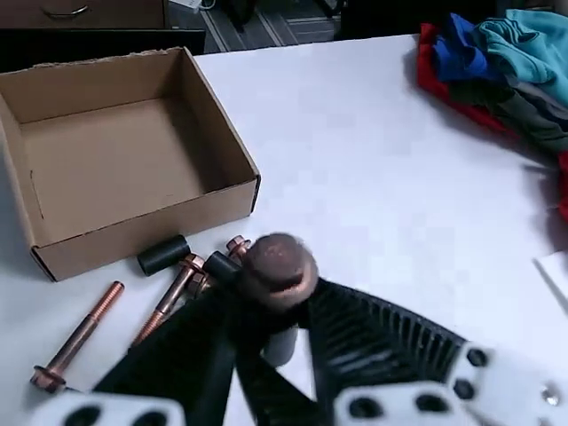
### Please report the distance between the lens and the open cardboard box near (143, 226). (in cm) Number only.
26.5

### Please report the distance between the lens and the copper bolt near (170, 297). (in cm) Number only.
27.4

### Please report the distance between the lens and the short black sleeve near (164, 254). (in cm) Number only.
28.2

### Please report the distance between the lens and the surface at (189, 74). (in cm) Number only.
34.7

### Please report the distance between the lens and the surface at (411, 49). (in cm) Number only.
49.4

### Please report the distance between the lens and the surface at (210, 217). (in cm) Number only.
29.7

